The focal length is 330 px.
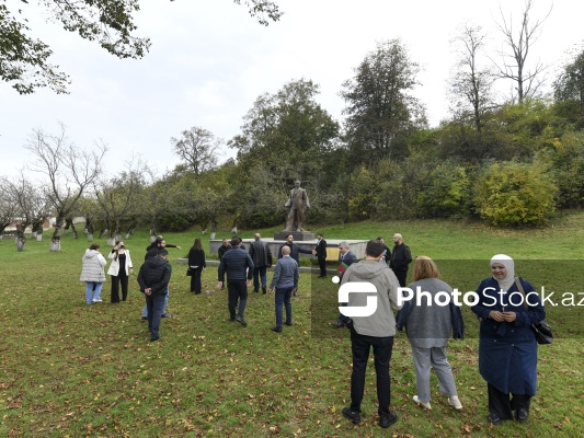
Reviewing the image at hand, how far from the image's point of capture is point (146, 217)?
112ft

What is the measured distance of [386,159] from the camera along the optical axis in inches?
1270

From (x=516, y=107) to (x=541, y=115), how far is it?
2208 mm

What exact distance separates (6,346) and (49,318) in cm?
177

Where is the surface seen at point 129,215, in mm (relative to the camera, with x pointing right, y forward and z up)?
(-16021, 32434, 389)

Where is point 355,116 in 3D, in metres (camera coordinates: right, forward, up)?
(6.60, 34.78, 10.69)

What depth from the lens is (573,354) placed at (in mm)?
5617

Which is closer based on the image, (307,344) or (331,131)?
(307,344)

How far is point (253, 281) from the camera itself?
1049cm

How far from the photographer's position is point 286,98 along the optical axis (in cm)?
3902

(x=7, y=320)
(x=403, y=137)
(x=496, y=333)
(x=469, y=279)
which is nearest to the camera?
(x=496, y=333)

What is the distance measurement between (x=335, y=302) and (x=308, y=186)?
25.6 metres

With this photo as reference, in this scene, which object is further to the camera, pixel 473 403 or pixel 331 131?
pixel 331 131

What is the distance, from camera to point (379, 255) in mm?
3726

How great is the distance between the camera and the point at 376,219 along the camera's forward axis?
29987 millimetres

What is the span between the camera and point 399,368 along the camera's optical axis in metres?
5.14

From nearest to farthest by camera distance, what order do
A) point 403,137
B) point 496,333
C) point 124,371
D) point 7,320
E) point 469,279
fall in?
1. point 496,333
2. point 124,371
3. point 7,320
4. point 469,279
5. point 403,137

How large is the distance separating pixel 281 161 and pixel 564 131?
78.7 ft

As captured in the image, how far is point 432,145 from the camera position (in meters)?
35.0

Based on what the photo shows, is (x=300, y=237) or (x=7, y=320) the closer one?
(x=7, y=320)

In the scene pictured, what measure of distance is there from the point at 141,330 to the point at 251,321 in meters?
2.27

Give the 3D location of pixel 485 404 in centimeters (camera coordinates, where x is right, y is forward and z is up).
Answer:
(234, 407, -225)

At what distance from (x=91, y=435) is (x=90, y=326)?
4.13 meters
